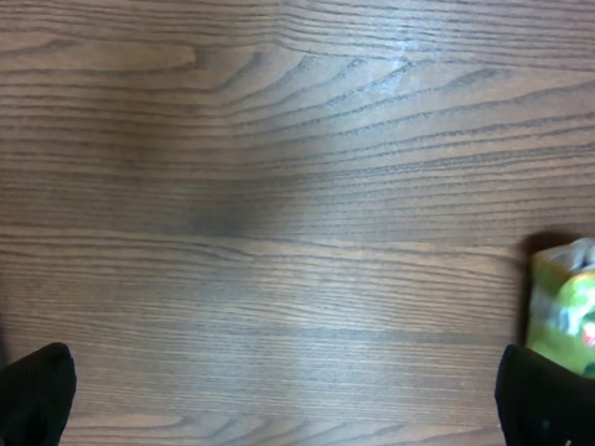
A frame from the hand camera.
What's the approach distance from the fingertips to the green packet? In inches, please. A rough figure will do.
5 in
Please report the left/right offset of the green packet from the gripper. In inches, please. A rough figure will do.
right: 8 in
